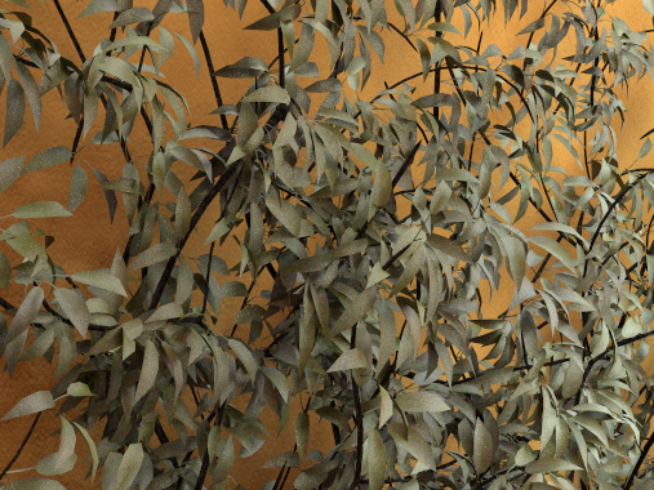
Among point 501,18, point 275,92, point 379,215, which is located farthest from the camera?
point 501,18

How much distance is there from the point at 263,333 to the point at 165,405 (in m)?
0.44

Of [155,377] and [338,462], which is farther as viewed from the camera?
[338,462]

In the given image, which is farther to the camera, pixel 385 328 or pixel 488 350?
pixel 488 350

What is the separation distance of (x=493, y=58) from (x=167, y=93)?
107 cm

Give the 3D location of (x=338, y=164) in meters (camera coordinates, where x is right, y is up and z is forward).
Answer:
(0.02, 0.12, 1.68)

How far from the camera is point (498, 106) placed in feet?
7.03

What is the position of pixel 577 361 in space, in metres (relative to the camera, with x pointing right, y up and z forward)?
(0.35, -0.16, 1.68)

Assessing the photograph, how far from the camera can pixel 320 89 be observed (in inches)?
67.4

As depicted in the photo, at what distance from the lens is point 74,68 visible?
130cm

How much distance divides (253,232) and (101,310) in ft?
0.92

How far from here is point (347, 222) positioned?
1684mm

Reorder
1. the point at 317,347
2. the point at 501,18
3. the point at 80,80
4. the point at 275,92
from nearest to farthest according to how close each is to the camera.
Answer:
the point at 80,80
the point at 275,92
the point at 317,347
the point at 501,18

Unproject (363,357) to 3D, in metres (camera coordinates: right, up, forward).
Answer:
(0.04, -0.13, 1.37)

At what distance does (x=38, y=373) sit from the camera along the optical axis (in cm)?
165

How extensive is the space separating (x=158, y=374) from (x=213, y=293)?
13cm

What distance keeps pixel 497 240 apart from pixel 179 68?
600 millimetres

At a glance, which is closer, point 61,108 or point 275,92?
point 275,92

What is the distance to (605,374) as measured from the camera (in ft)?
6.25

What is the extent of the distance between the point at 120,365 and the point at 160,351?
2.3 inches

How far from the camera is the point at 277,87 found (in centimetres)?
154

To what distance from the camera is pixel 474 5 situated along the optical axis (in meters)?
2.30

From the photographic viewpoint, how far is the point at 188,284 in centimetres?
148
